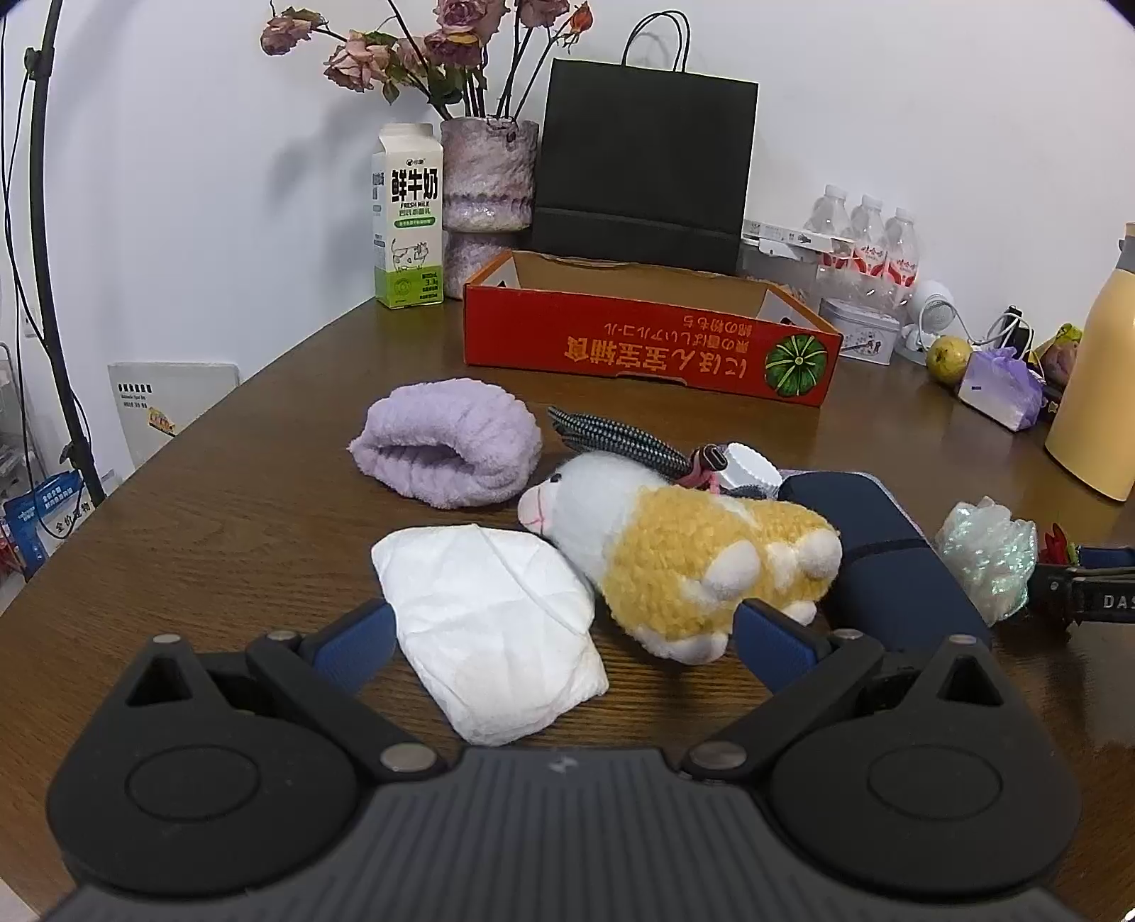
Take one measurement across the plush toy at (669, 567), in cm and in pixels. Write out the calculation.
Actual span ≈ 5.9 cm
Edge pixels: (647, 650), (691, 490)
Span in the image = √((691 − 647)² + (650 − 490)²) = 166 px
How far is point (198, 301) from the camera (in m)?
0.762
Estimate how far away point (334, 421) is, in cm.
34.0
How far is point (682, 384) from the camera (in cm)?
43.6
